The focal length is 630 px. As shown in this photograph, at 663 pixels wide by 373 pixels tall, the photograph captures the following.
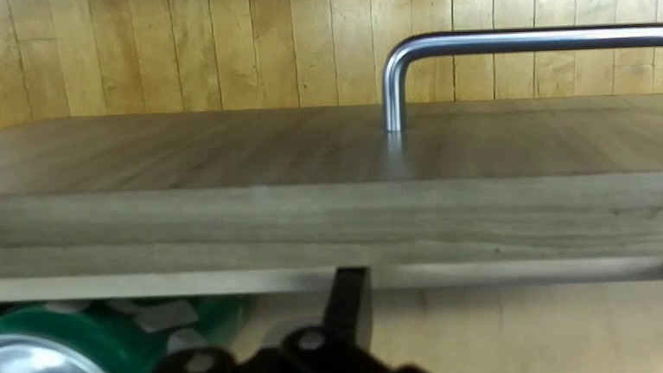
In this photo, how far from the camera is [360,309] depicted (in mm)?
129

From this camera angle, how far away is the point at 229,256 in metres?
0.15

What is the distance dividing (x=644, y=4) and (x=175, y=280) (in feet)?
2.91

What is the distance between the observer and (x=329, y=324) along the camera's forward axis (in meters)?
0.12

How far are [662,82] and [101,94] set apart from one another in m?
0.83

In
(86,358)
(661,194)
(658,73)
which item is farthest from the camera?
(658,73)

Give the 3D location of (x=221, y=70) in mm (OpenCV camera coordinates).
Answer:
(-158, -170, 965)

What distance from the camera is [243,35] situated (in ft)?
3.11

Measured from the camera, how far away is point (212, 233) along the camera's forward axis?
15.3cm

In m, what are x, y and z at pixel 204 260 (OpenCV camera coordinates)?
(-0.030, 0.018, 0.155)

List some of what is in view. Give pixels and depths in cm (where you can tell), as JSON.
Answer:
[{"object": "drawer", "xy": [415, 220], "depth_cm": 14.5}, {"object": "handle", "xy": [548, 38]}]

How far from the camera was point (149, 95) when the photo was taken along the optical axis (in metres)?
0.99

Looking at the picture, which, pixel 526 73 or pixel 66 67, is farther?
pixel 66 67

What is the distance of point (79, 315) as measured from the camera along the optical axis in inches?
6.64

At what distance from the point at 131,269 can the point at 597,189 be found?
4.38 inches

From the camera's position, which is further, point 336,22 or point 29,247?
point 336,22

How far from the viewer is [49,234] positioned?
0.524 feet

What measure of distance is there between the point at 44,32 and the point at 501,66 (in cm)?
66.7
